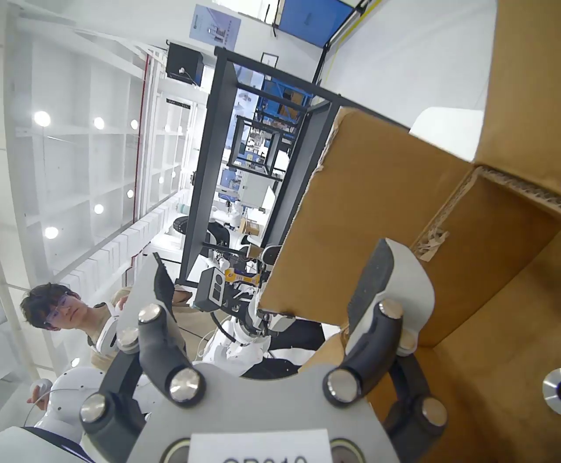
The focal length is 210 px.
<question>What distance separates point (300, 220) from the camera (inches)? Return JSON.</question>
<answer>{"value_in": 8.5}</answer>
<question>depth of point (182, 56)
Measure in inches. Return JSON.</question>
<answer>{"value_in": 117.6}</answer>
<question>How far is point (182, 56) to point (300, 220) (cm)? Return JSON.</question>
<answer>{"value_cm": 406.1}</answer>
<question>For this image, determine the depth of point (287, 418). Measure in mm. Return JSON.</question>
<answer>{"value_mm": 52}</answer>
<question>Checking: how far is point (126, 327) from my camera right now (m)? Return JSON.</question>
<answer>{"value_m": 0.076}</answer>
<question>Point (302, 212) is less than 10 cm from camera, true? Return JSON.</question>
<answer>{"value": false}</answer>
